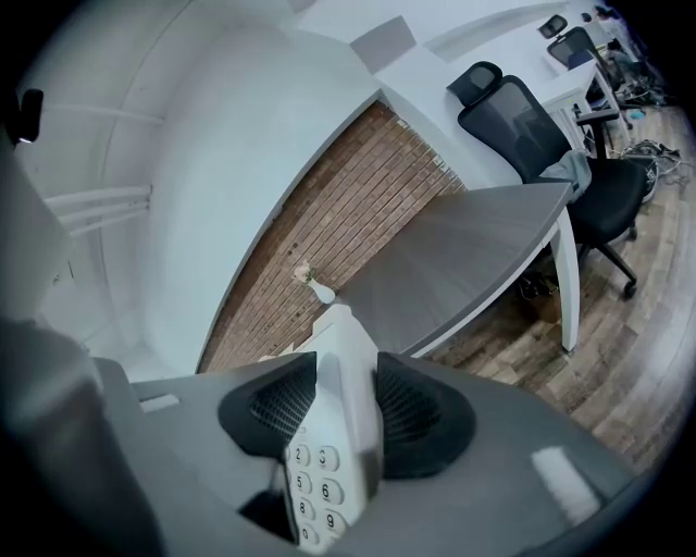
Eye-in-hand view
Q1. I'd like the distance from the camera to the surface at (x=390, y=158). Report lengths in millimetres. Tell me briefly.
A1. That's 876mm.

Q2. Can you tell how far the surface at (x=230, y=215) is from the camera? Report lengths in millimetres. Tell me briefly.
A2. It's about 972mm away.

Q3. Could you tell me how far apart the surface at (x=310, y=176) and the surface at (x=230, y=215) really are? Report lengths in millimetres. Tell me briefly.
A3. About 621mm, straight-line.

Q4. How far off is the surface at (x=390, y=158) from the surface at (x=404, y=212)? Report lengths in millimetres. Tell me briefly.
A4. It's about 355mm.

